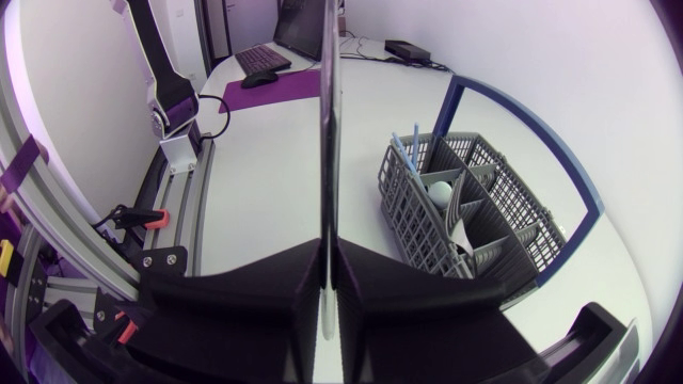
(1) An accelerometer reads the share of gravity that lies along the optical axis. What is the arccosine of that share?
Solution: About 43°.
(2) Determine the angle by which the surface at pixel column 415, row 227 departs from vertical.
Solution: About 2°.
